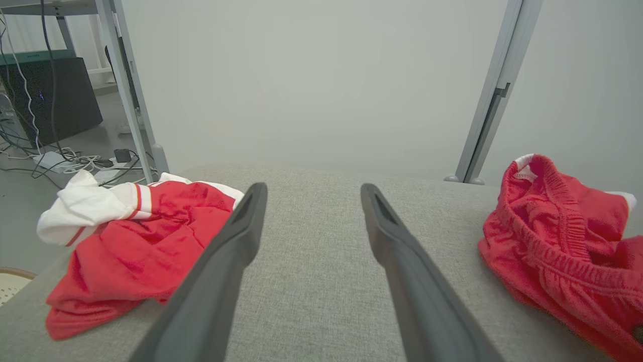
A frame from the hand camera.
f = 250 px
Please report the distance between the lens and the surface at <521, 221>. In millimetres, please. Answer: 214
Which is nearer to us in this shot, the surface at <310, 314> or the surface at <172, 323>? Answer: surface at <172, 323>
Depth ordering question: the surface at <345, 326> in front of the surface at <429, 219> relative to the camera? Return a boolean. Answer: True
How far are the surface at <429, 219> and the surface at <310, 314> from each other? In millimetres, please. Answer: 194
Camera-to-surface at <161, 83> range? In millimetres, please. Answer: 738
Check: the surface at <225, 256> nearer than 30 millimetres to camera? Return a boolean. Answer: False
